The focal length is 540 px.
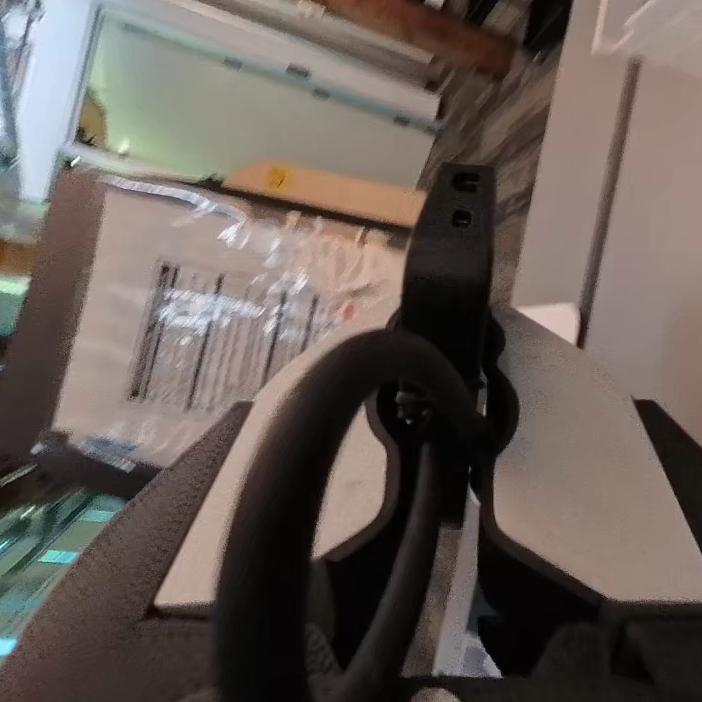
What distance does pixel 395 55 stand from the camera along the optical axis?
4597mm

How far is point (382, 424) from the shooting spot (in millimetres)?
91

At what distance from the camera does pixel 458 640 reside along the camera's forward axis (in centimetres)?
59.8

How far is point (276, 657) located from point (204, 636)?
1.9 centimetres

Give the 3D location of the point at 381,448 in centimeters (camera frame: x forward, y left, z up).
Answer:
(8.5, -0.5, -1.5)

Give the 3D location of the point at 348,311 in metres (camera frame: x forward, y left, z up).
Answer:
(0.480, -0.002, 0.034)

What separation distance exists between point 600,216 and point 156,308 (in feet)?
1.352

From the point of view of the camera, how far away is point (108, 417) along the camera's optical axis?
509mm

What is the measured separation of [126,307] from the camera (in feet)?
1.670

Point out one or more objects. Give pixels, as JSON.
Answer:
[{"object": "cable", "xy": [295, 572]}]

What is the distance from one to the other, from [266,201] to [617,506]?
0.463m

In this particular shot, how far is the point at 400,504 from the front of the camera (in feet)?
0.256

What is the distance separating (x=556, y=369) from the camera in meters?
0.096

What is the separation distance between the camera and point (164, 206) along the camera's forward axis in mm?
504
